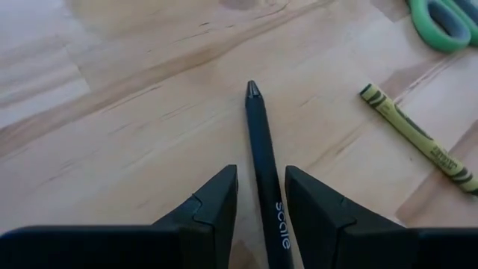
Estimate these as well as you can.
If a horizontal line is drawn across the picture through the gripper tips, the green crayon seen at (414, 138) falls above it.
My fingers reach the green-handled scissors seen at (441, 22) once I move 15 cm to the right, 8 cm up and 12 cm forward.
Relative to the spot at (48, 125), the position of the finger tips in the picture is lower.
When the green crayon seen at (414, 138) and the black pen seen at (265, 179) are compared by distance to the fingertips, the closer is the black pen.
